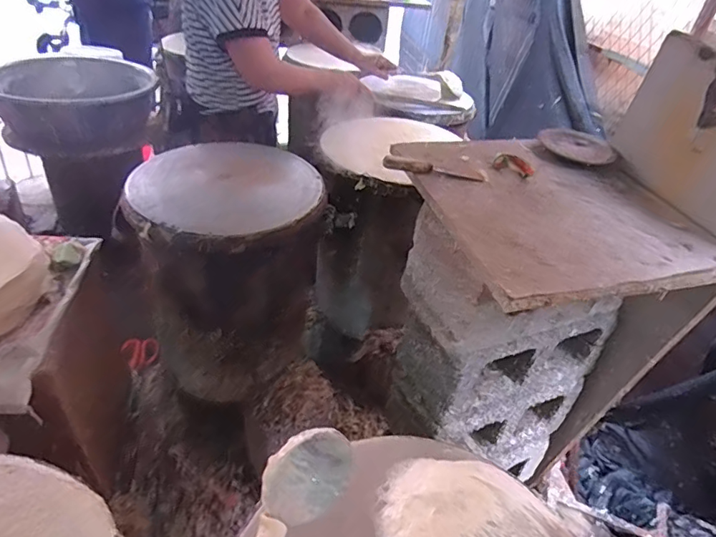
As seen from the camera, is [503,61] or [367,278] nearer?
[367,278]

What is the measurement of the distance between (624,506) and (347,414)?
87.0 centimetres

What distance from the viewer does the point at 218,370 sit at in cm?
106.8

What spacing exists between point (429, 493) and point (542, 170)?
62.0 cm

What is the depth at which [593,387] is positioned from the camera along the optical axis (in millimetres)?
1045

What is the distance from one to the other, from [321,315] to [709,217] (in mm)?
926

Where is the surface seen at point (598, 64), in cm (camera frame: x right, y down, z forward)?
(96.1, -81.3, 195.3)

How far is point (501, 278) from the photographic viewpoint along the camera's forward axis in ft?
2.114

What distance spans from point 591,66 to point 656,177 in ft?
4.364

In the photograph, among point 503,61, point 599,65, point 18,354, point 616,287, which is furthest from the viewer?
point 503,61

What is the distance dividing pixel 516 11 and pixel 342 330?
6.655ft

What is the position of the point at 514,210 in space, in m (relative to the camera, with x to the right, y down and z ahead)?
(0.246, -0.091, 0.770)

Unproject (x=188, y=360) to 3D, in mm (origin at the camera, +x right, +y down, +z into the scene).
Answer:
(-370, 201, 1068)

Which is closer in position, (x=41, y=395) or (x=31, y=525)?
(x=31, y=525)

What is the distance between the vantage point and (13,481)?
1.660 feet

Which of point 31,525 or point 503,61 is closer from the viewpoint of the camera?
point 31,525

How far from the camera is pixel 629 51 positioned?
1875mm

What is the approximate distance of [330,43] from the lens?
5.004 ft

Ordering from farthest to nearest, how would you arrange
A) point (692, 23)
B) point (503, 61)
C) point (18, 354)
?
1. point (503, 61)
2. point (692, 23)
3. point (18, 354)

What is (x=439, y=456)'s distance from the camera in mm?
585

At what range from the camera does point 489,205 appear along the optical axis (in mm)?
776

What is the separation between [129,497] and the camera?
1.108m

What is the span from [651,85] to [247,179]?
77.8cm
